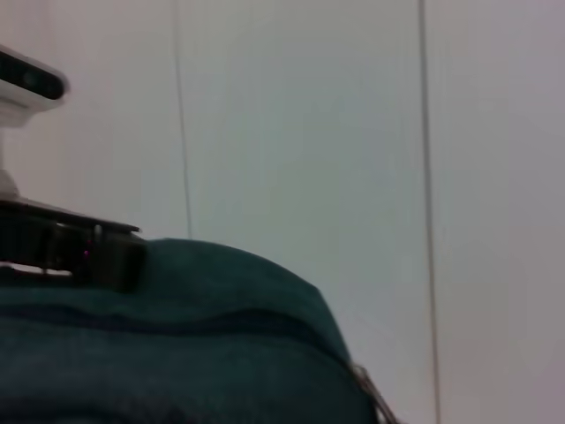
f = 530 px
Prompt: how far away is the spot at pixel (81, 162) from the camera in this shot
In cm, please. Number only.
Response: 94.0

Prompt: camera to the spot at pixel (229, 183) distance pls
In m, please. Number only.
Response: 0.680

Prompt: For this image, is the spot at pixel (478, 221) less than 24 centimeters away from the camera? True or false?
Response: False

